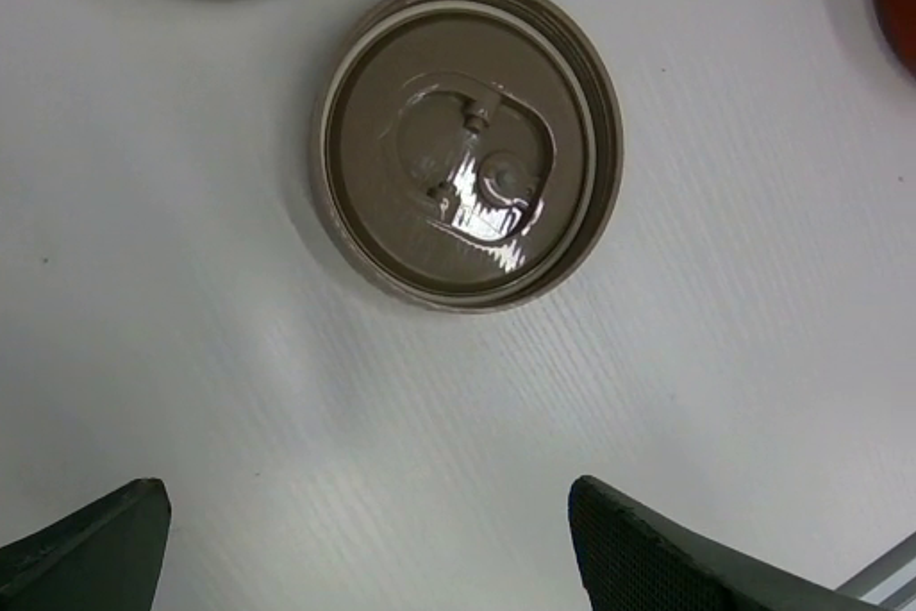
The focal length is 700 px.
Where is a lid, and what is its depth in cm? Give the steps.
Pixel: (468, 127)
Endpoints: (313, 144), (620, 144)
Size in the image = 620 - 313 = 307 px
Physical size ≈ 11.5 cm
Depth = focal length * physical size / size in the image = 700 * 11.5 / 307 = 26.2 cm
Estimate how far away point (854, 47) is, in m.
0.29
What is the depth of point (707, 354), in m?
0.29
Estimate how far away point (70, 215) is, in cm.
23.5
